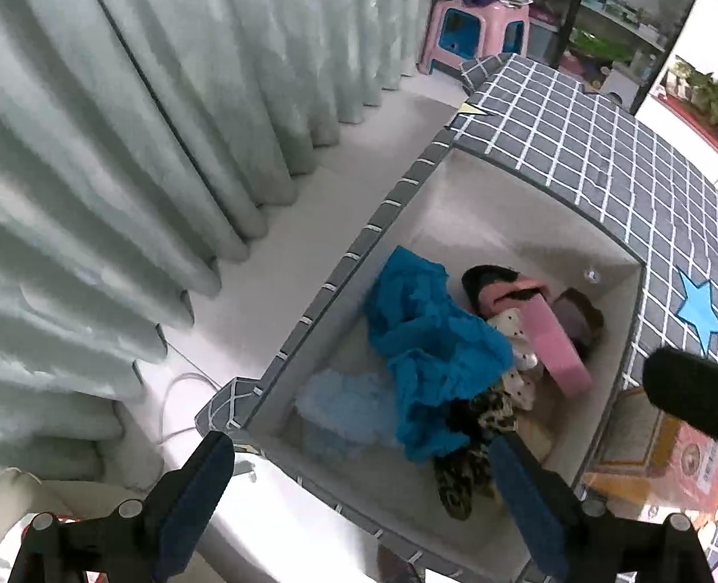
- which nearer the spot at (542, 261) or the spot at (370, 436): The spot at (370, 436)
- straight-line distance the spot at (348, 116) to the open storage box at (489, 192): 100.5 cm
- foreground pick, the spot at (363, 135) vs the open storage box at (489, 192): The open storage box at (489, 192)
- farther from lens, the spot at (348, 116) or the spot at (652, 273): The spot at (348, 116)
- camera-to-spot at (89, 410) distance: 66.8 cm
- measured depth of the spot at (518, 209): 29.5 cm
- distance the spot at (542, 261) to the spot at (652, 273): 18.2 cm
